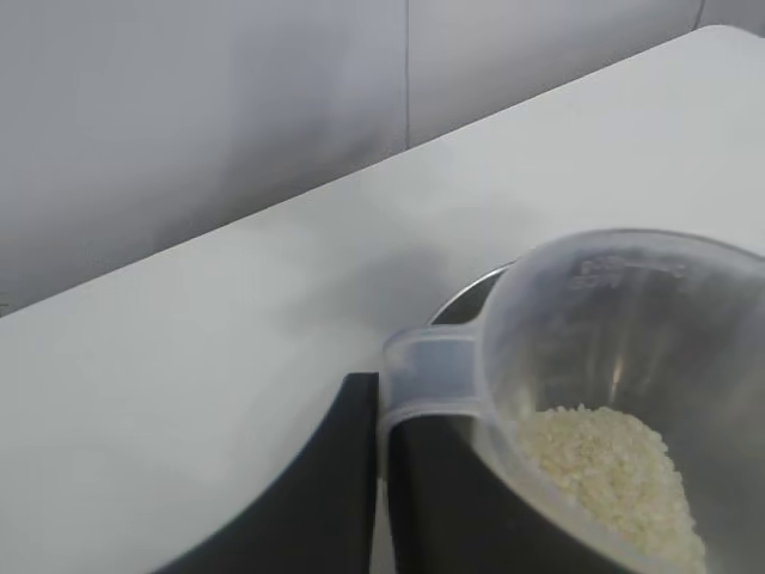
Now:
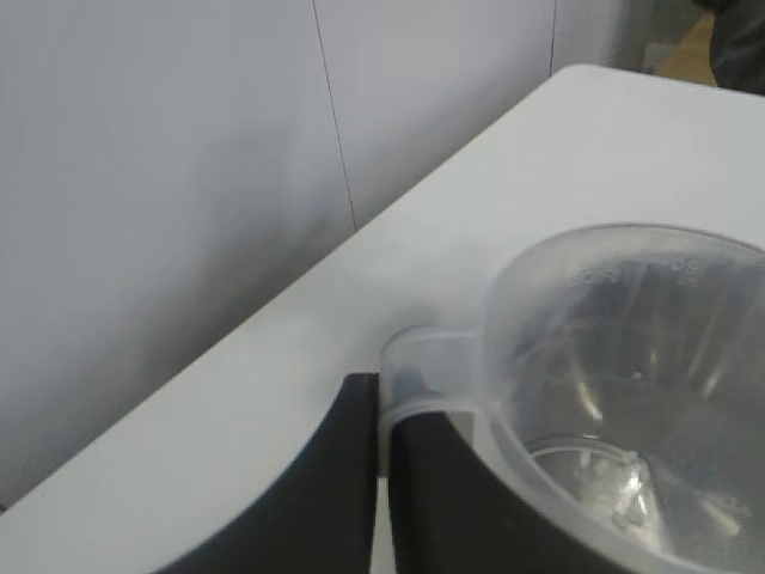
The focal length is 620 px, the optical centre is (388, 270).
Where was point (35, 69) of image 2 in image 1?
out of view
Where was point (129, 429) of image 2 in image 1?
[100, 280]
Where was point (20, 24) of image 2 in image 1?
out of view
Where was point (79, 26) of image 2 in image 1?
out of view
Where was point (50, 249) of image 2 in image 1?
[51, 85]
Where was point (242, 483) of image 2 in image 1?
[176, 360]
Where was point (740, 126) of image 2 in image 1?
out of view
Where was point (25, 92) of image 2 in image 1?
out of view
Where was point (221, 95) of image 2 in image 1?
out of view
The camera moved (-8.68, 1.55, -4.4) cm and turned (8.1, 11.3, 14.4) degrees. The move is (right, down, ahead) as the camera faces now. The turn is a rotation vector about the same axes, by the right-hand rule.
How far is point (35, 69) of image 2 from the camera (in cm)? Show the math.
Match in image 1: out of view, so can't triangulate
Estimated depth ≈ 34.3 cm
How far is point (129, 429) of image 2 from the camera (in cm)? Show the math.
Match in image 1: (100, 280)
Lens distortion: small
Corrected for the turn = (100, 280) rotated by (-8.1, -11.3, -14.4) degrees = (-48, 474)
Parallax in x = -48 - 129 = -177 px
Pixels from centre = -48 - 388 = -436 px
Depth = (focal length * move right - pixels from centre * move ahead) / parallax = (620 * (-8.68) - (-436) * (-4.4)) / (-177) = (-5381.6 - 1918.4) / (-177) = -7300 / (-177) = 41.2 cm
